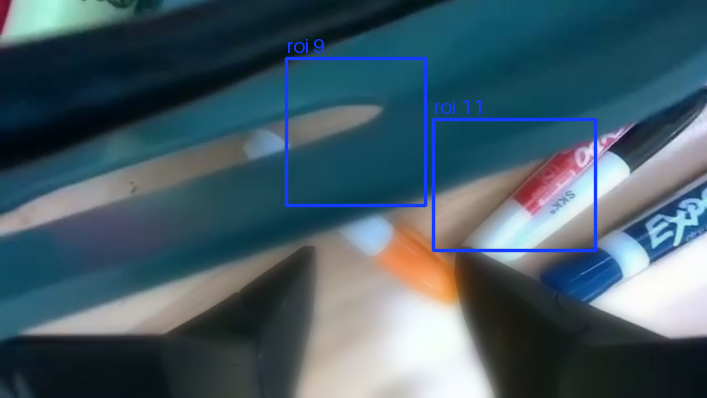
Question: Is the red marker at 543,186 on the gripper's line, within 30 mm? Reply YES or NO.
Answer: NO

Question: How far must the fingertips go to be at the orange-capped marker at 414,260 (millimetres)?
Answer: 12

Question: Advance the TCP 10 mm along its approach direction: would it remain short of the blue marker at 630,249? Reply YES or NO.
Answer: YES

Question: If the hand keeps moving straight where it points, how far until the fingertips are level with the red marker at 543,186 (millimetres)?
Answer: 16

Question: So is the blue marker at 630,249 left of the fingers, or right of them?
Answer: right

